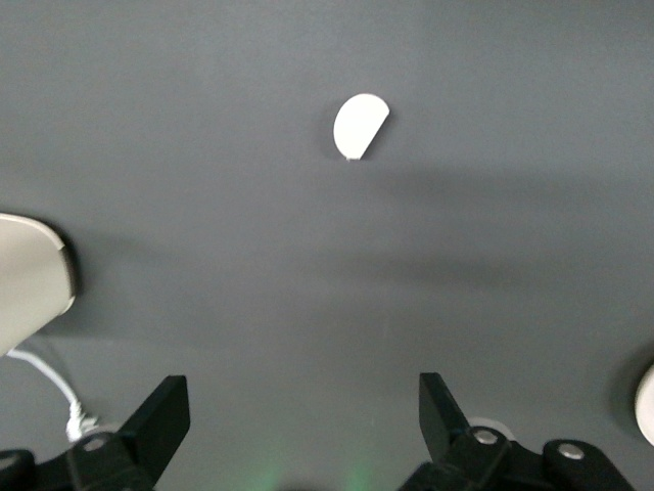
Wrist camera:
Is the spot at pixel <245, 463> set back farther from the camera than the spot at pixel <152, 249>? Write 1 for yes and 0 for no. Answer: 1
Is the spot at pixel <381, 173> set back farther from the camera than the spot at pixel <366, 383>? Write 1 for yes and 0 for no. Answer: 0
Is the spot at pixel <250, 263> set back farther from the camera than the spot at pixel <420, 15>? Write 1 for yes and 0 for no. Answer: 1
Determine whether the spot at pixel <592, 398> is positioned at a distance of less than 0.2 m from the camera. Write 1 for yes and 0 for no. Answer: 0
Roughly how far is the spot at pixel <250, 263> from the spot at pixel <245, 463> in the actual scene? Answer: 0.354 m
